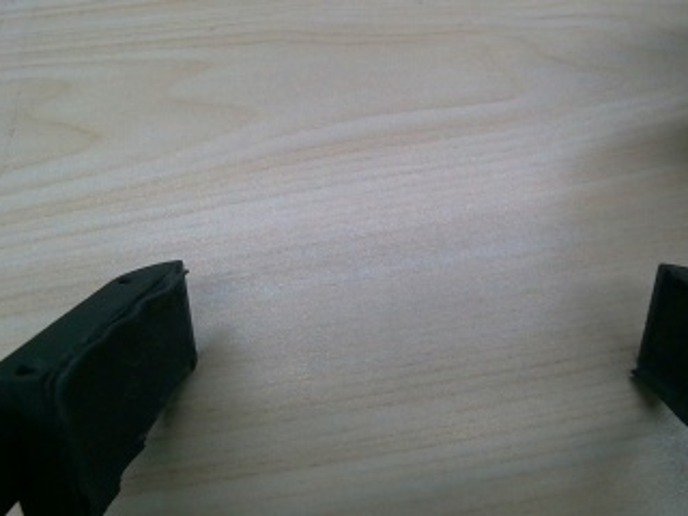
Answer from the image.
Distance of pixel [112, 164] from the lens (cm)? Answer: 12.5 centimeters
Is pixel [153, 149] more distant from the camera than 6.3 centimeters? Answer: yes
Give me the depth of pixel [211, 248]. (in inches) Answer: 4.5 inches
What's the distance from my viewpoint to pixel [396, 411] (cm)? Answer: 9.6 centimeters
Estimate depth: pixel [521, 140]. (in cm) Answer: 12.3 centimeters
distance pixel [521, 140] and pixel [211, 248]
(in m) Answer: 0.085 meters
